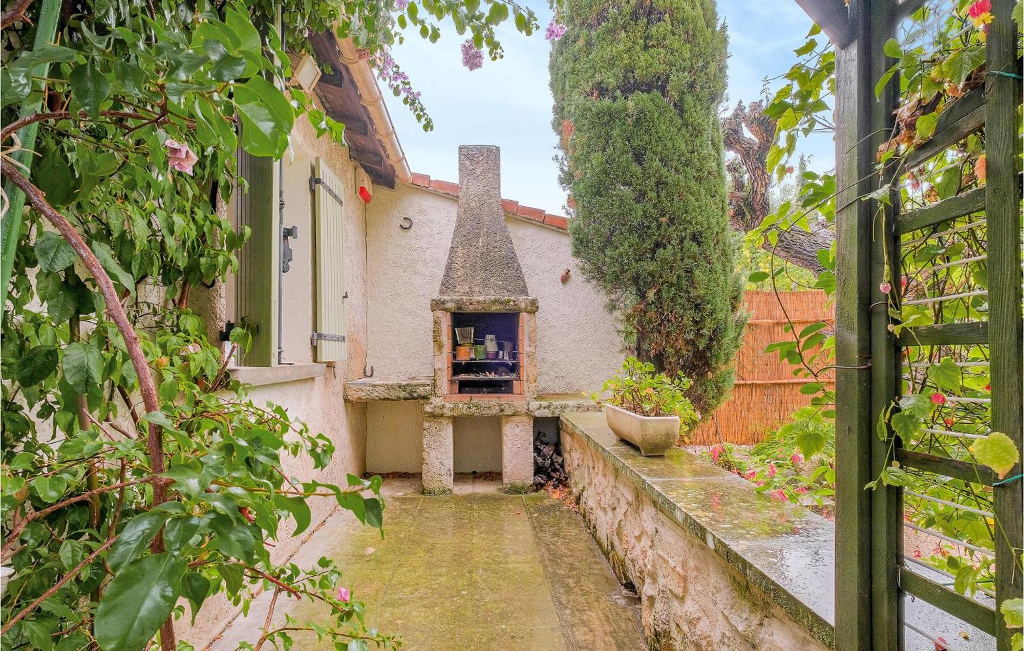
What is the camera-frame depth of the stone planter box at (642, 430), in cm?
226.6
